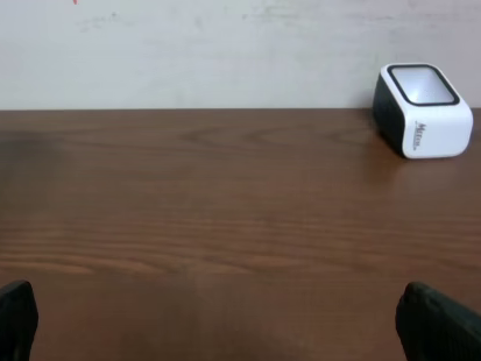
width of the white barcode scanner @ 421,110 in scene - 12 centimeters
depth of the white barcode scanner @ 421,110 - 45 centimeters
